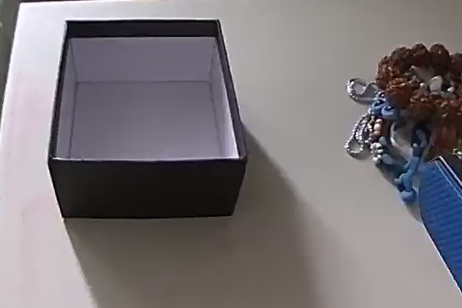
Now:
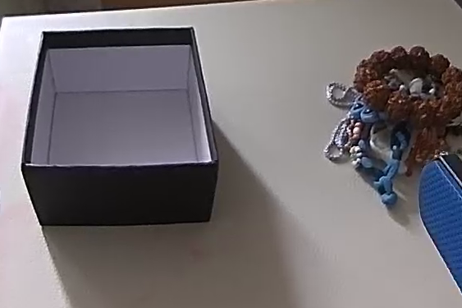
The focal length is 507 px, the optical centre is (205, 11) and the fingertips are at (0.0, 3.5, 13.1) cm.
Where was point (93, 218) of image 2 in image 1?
[118, 211]
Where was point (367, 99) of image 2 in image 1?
[389, 96]
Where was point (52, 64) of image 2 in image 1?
[75, 53]
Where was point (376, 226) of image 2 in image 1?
[396, 223]
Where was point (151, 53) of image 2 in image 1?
[176, 45]
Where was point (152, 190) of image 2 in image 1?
[177, 184]
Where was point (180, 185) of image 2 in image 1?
[207, 180]
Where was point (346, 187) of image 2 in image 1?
[367, 184]
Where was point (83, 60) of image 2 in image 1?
[107, 50]
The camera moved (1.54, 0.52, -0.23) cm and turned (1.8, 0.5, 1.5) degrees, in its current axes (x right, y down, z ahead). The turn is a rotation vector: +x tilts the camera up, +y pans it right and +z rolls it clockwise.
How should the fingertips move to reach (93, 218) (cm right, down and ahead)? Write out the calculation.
Match in image 1: (118, 211)
Lens distortion: too large to triangulate
Estimated depth ≈ 27.0 cm
Right of the camera ≈ -6.4 cm
Down from the camera ≈ 12.0 cm
Offset = (right, down, depth) - fingertips = (-6.4, 12.0, 27.0) - (0.0, 3.5, 13.1) = (-6.4, 8.5, 13.9) cm
Is that point where the fingertips would close? no
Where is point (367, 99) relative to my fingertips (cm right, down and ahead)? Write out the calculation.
Match in image 1: (389, 96)
Lens distortion: too large to triangulate
Estimated depth ≈ 32.3 cm
Right of the camera ≈ 10.8 cm
Down from the camera ≈ 5.9 cm
Offset = (right, down, depth) - fingertips = (10.8, 5.9, 32.3) - (0.0, 3.5, 13.1) = (10.8, 2.4, 19.2) cm
Is that point where the fingertips would close? no
